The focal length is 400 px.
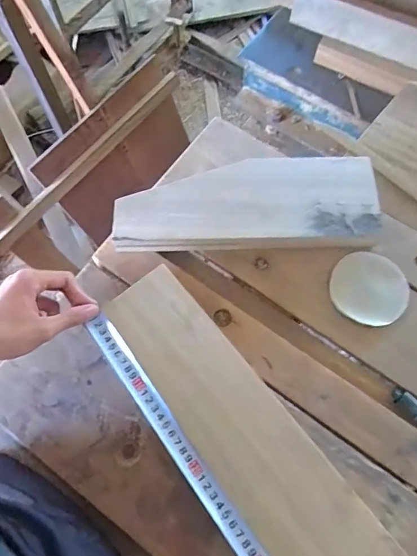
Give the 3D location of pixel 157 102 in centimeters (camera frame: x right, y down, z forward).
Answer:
(-15.0, -51.4, 118.8)

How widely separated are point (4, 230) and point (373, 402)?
0.951 m

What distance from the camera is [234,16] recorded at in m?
1.810

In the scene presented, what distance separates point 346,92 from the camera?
0.692 meters

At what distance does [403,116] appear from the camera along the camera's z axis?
2.127 ft

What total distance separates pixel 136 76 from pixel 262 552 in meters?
1.125

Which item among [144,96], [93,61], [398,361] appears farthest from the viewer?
[93,61]

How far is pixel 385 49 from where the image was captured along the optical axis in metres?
0.680

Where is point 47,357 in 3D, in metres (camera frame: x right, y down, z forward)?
(-0.189, 0.093, 0.473)

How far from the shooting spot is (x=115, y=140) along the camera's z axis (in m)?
1.143

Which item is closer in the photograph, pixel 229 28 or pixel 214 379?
pixel 214 379

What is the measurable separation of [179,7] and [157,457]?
1521 millimetres

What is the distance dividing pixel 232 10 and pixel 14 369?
196.6 cm

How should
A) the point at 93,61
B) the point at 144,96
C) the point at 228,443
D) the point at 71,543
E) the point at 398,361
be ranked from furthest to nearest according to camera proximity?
the point at 93,61
the point at 144,96
the point at 398,361
the point at 228,443
the point at 71,543

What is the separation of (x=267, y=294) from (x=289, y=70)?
1.537 ft

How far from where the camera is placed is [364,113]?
0.681m

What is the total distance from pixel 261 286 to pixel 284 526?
10.32 inches

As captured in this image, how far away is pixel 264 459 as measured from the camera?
40.5cm

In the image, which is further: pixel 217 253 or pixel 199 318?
pixel 217 253

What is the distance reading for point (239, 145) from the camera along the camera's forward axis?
57.6 cm

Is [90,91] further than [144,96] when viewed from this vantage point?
Yes

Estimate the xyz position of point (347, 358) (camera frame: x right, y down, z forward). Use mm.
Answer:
(167, 96, 484)

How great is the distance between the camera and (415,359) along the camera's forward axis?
18.60 inches
